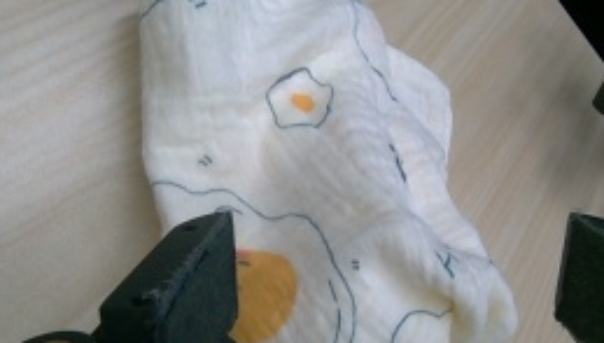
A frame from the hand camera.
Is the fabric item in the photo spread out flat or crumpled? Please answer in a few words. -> Crumpled
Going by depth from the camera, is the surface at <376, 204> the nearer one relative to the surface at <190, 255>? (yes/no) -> No.
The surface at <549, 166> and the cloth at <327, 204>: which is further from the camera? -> The surface at <549, 166>.
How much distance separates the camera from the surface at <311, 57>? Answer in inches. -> 7.9in.
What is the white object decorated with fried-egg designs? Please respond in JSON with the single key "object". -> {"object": "cloth"}
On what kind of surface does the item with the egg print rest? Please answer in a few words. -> On a light wood-grain surface
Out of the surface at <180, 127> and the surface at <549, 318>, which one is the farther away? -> The surface at <549, 318>.
